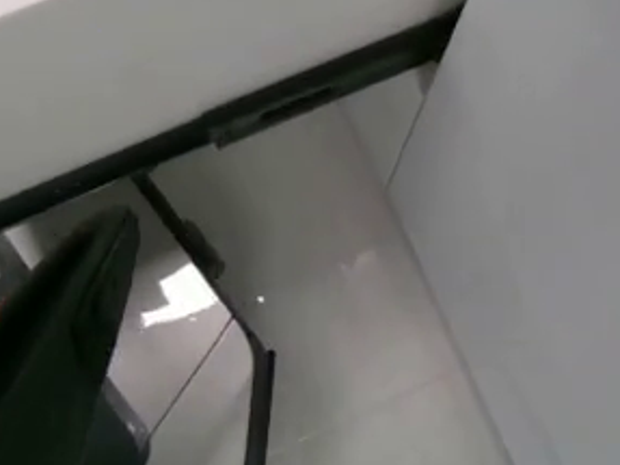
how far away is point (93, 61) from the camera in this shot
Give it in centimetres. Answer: Roughly 26.1 cm.
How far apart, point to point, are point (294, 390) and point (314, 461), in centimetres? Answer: Close to 6.9 cm.
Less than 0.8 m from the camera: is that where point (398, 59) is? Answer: Yes
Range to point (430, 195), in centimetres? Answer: Around 49.5 cm.
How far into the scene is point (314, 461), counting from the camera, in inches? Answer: Estimated at 26.1 in.
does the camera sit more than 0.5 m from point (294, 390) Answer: Yes
